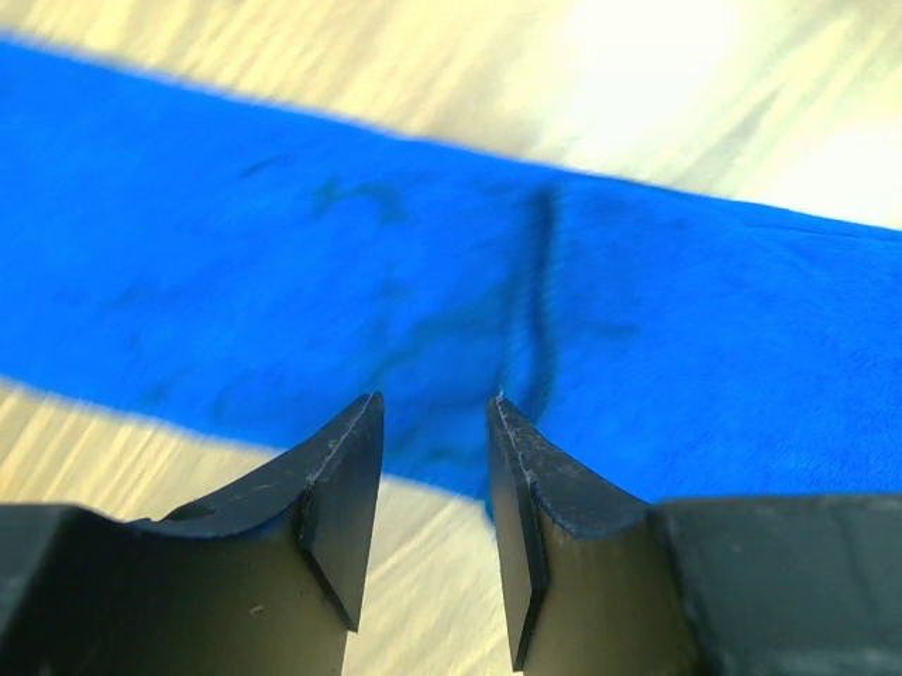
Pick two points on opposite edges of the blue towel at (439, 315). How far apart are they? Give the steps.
Actual span ≈ 12.4 cm
Endpoints: (405, 477), (474, 153)
Apparent span = √((474 - 405)² + (477 - 153)²) = 331 px
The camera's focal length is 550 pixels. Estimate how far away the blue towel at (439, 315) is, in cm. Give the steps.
Depth = focal length × actual span / apparent span = 550 × 12.4 / 331 = 20.6 cm
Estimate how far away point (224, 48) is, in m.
0.194
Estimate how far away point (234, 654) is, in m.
0.061
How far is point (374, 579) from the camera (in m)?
0.227
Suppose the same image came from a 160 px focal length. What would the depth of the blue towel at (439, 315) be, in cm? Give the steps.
Depth = focal length × actual span / apparent span = 160 × 12.4 / 331 = 6.0 cm
